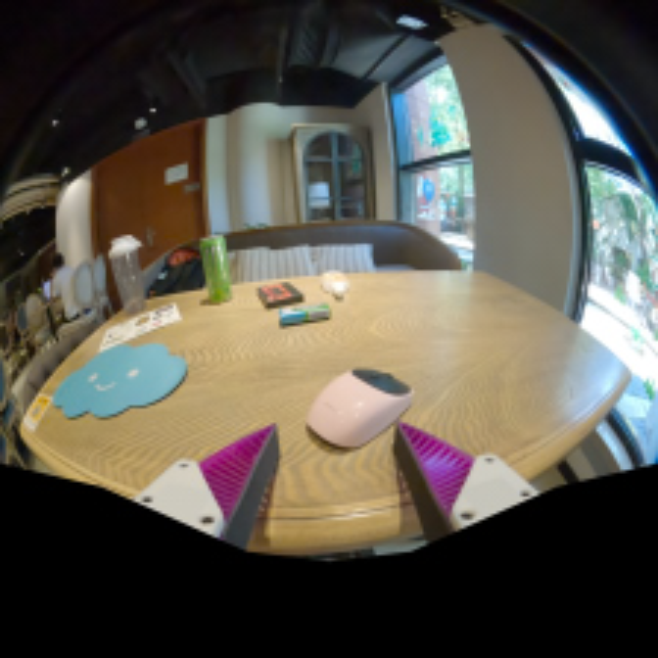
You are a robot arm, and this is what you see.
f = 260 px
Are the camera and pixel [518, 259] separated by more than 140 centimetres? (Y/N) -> N.
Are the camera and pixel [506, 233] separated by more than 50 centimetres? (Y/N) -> Y.
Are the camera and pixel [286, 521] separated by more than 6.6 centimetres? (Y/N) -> Y.
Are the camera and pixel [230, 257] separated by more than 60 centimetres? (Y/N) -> Y.
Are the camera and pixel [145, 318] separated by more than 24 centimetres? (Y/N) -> Y.
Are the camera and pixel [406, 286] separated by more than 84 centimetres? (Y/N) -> N.
